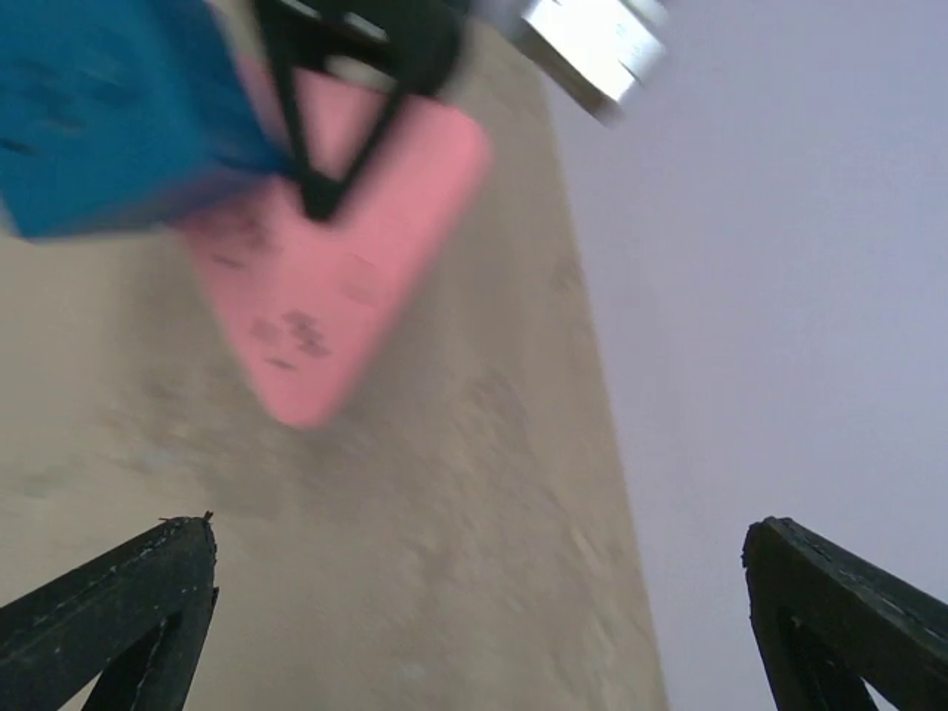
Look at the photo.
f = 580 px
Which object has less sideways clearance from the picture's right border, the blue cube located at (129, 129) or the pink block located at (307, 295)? the pink block
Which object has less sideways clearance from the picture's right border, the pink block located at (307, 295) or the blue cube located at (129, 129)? the pink block
